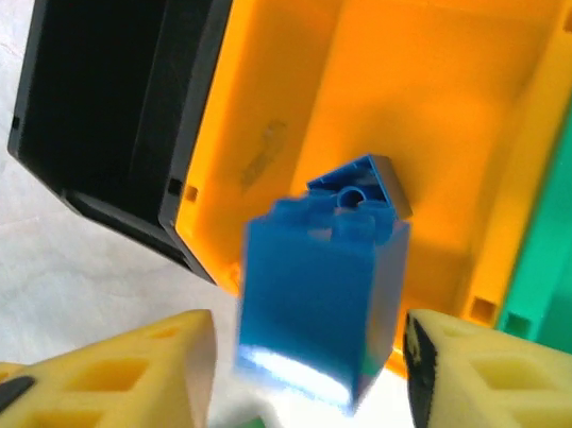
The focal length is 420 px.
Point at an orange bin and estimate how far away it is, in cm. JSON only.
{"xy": [421, 43], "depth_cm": 20.4}
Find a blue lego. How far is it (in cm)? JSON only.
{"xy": [365, 178], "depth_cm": 18.3}
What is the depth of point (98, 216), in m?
0.253
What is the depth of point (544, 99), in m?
0.120
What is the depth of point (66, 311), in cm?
31.9
